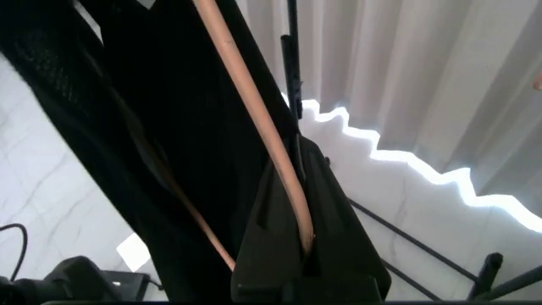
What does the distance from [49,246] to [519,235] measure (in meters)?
1.958

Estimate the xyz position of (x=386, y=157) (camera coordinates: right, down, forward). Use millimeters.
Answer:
(552, 23, 1271)

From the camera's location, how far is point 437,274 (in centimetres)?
95.9

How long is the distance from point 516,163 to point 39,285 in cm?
141.9

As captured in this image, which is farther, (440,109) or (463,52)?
(440,109)

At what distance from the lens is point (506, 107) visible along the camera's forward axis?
923 millimetres

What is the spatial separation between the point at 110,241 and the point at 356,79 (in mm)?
1342

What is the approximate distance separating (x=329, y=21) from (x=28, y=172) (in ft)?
5.899

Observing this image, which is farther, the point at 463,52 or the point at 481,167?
the point at 481,167

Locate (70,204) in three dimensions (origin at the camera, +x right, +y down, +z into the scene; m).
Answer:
(-0.992, 0.264, 1.353)

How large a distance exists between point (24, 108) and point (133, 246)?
146.2 cm

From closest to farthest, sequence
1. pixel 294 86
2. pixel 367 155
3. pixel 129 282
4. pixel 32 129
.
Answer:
pixel 294 86 → pixel 129 282 → pixel 367 155 → pixel 32 129

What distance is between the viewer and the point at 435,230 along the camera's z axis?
41.49 inches

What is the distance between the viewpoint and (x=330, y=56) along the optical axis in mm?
1270

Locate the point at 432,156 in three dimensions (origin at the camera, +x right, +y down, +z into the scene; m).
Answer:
(0.743, 0.019, 1.226)

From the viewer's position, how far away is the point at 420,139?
124.7 centimetres

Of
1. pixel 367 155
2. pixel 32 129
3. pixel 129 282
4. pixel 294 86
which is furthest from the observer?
pixel 32 129

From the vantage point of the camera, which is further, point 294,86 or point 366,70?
point 366,70

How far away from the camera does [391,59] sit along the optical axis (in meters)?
1.095

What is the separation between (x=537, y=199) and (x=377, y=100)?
0.721 metres

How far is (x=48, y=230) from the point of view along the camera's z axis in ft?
4.226

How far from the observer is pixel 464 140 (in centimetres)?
109.5

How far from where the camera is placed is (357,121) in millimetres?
1400
